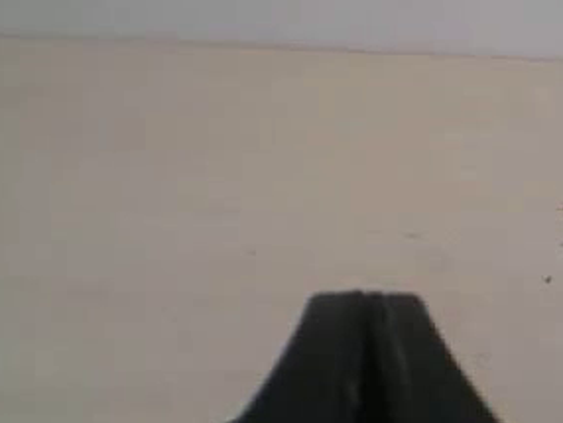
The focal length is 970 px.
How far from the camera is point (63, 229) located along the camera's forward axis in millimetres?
501

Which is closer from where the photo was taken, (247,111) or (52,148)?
(52,148)

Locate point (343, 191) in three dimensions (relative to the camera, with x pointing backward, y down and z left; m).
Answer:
(-0.535, -0.011, -0.034)

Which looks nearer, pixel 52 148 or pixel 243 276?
pixel 243 276

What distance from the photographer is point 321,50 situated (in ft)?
2.275

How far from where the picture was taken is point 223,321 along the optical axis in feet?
1.457

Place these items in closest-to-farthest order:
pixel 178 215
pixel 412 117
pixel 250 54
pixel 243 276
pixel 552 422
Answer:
pixel 552 422 < pixel 243 276 < pixel 178 215 < pixel 412 117 < pixel 250 54

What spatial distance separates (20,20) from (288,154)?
242 millimetres

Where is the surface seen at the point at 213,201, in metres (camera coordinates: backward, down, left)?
(-0.525, -0.006, 0.036)

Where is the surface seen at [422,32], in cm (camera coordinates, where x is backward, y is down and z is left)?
(-68.3, -12.8, -10.1)

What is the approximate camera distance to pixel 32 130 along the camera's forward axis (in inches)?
22.96

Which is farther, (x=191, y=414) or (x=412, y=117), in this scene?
(x=412, y=117)

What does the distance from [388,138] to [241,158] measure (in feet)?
0.305

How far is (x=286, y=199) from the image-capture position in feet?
1.733

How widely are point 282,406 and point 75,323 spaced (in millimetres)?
364

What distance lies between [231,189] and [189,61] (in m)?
0.168

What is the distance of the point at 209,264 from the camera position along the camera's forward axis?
479 millimetres

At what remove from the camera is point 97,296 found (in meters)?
0.458

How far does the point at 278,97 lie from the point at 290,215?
0.137 m

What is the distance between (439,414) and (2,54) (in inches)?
24.71

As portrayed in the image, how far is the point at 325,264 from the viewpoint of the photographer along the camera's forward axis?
1.578 ft

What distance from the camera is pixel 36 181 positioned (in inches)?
21.14

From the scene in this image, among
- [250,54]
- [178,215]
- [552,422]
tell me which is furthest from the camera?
[250,54]
